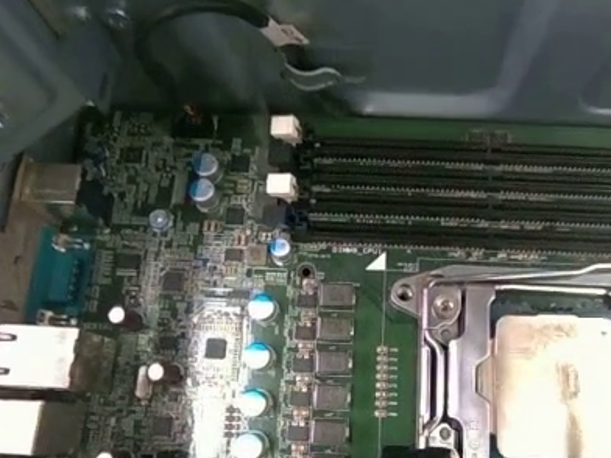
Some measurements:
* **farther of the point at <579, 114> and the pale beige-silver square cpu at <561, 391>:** The point at <579, 114>
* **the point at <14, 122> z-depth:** 6.3 in
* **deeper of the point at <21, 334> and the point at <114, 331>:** The point at <114, 331>
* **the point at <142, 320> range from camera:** 8.0 in
